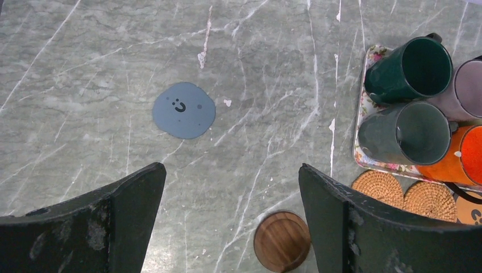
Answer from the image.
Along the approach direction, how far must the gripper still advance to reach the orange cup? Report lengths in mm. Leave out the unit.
108
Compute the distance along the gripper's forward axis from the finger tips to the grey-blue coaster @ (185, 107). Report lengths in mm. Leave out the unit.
184
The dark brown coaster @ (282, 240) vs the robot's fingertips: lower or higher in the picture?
lower
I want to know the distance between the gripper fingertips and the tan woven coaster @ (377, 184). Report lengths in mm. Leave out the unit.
355
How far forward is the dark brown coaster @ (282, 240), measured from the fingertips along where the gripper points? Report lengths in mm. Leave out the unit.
35
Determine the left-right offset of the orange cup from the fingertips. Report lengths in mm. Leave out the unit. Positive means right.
317
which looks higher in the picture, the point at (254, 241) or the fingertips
the fingertips
